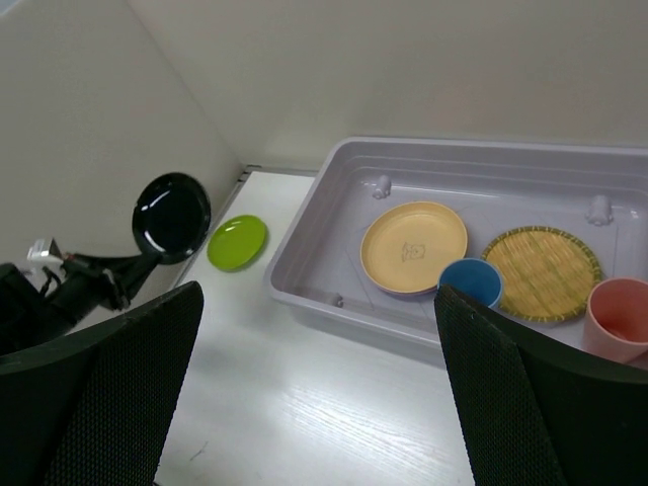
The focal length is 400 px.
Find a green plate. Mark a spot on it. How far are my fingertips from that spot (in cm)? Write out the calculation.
Where the fingertips would meet: at (317, 291), depth ~ 14.9 cm
Green plate: at (237, 242), depth ~ 93.1 cm
Forward = object depth - fingertip depth = 93.1 - 14.9 = 78.2 cm
Right of the fingertips ~ -21.8 cm
Down from the fingertips ~ -1.3 cm
Straight-line distance = sqrt(forward**2 + right**2 + down**2) = sqrt(78.2**2 + (-21.8)**2 + (-1.3)**2) = 81.2 cm
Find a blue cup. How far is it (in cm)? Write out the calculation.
Position in the image: (476, 277)
Edge pixels: (447, 267), (502, 290)
Apparent span = sqrt((502 - 447)**2 + (290 - 267)**2) = 60 px
Real span ~ 8.1 cm
Distance = focal length * real span / apparent span = 400 * 8.1 / 60 = 54.0 cm
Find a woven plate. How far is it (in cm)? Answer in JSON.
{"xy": [550, 268], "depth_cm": 65.0}
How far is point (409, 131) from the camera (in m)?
0.78
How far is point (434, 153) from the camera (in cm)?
77.6
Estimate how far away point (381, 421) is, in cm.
61.5
